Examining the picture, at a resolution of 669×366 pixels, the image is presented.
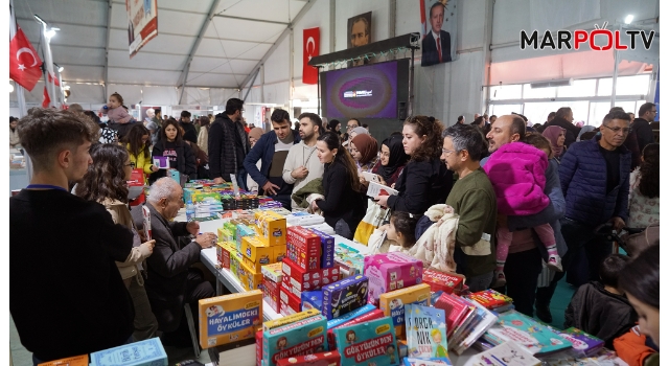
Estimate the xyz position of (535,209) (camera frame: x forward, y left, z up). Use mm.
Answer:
(2582, -1282, -170)

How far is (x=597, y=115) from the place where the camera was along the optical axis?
7.90 metres

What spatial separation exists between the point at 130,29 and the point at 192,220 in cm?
437

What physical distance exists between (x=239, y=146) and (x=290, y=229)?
344 centimetres

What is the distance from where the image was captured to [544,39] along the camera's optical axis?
24.9 ft

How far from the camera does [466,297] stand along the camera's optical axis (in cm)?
196

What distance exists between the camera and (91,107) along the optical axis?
1816 cm

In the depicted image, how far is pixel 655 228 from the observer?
6.63ft

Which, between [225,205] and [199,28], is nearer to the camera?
[225,205]

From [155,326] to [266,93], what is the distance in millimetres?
18254

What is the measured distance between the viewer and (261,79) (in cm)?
1991

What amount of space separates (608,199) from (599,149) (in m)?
0.43

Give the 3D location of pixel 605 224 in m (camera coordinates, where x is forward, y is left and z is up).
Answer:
(3.35, -2.24, -0.34)

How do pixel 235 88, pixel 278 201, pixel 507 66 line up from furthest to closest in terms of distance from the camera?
pixel 235 88
pixel 507 66
pixel 278 201

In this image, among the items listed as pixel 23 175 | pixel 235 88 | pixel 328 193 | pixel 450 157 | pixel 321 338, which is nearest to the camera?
pixel 321 338

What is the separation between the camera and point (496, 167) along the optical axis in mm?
2623

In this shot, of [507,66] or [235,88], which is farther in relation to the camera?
[235,88]

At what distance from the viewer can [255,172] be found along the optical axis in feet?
14.1

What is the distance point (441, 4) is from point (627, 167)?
8.24 metres

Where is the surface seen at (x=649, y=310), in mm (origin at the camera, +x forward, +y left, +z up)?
(955, -742, -299)

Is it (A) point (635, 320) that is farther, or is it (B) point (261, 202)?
(B) point (261, 202)

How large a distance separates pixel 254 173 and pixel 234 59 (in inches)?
639

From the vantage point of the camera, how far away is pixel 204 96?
2184cm
